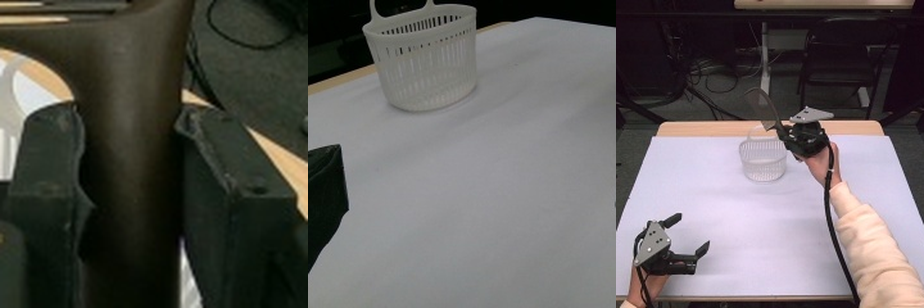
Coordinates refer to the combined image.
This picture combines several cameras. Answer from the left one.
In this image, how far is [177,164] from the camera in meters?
0.095

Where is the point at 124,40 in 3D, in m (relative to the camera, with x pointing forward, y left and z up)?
(0.090, 0.005, 0.018)

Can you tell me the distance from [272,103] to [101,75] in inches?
56.40

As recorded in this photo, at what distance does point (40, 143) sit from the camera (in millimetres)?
85

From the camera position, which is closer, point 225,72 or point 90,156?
point 90,156

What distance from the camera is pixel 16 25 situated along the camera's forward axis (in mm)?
92

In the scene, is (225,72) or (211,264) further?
(225,72)

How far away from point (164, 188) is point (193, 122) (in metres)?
0.012

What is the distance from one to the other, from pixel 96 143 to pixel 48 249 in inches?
0.95

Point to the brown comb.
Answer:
[122, 1]

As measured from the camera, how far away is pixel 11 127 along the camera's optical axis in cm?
24.1

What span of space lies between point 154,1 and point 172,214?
0.112 ft

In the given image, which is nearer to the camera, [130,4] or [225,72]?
[130,4]

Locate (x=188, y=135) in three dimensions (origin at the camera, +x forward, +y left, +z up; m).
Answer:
(0.090, -0.005, 0.003)

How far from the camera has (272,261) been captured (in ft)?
0.253

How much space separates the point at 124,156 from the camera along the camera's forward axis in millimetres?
92

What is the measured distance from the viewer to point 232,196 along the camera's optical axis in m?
0.075

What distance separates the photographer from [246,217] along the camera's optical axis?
2.95 inches
